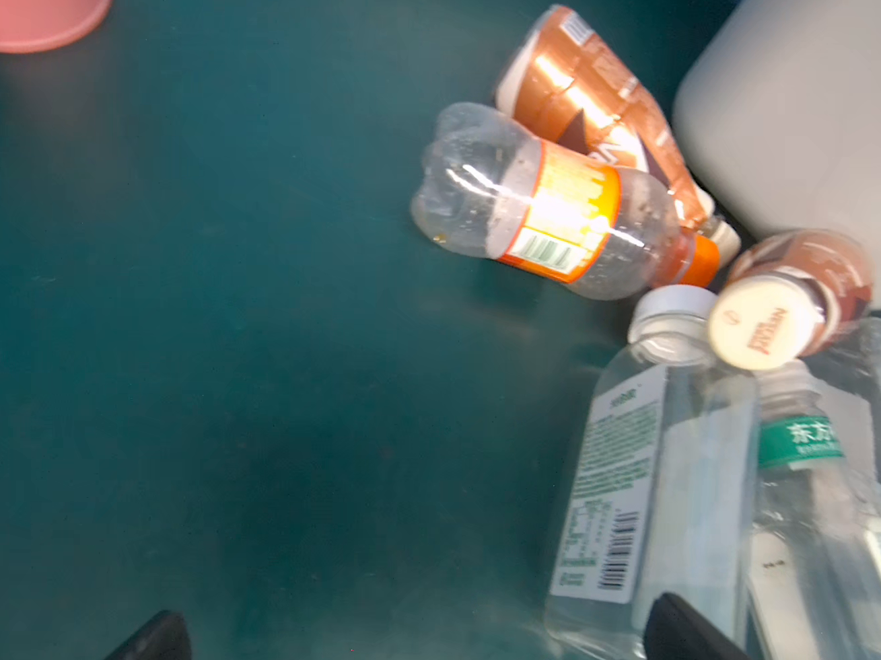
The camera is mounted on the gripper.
**Suppose the gripper picks items starting from the bottom of the frame and working up. Which of the white cap at 766,317 or the bottle at 663,488 does it pick first?**
the bottle

**Suppose the picture is drawn on a screen starting at its top row. Which shows up first, the white cap at 766,317 or the bottle at 663,488?**
the white cap

**If you stood behind the camera looking the way it points, which hand would be on the side of the white cap at 766,317: left or right?**
right

